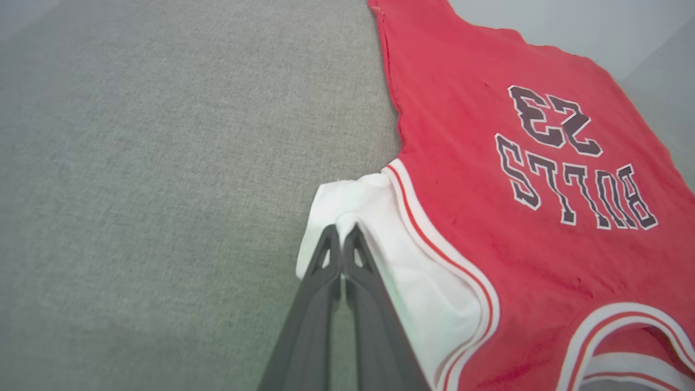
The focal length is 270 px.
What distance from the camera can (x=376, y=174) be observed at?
0.579ft

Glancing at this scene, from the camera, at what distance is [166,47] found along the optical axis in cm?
22.0

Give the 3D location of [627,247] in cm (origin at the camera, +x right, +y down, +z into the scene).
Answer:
(21.8, 4.8, 19.3)

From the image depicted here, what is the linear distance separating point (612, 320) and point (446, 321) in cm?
12.7

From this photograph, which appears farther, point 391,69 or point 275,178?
point 391,69

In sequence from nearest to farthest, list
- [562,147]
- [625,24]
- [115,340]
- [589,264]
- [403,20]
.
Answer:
1. [115,340]
2. [589,264]
3. [562,147]
4. [403,20]
5. [625,24]

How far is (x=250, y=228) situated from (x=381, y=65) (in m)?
0.189

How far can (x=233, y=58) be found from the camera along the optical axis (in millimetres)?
223

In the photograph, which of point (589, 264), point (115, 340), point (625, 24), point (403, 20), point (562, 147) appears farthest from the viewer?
point (625, 24)

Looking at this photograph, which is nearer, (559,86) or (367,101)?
(367,101)

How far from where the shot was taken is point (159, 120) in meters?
0.180

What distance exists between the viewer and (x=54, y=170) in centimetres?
15.3

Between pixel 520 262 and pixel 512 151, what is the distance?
96 millimetres

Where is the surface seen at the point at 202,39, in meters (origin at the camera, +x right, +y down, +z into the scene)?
(-0.127, -0.131, 0.231)

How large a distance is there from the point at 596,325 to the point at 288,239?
203 millimetres

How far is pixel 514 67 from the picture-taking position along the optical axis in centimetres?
28.4

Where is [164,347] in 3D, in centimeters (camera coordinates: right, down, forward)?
(-9.0, 8.0, 12.7)

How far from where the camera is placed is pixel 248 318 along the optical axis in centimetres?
14.0

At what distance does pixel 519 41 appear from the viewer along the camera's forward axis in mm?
325

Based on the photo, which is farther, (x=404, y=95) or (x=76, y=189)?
(x=404, y=95)

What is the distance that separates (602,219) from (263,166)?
0.259 metres

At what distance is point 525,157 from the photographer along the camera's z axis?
0.216 m

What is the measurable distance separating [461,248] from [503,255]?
0.101 feet
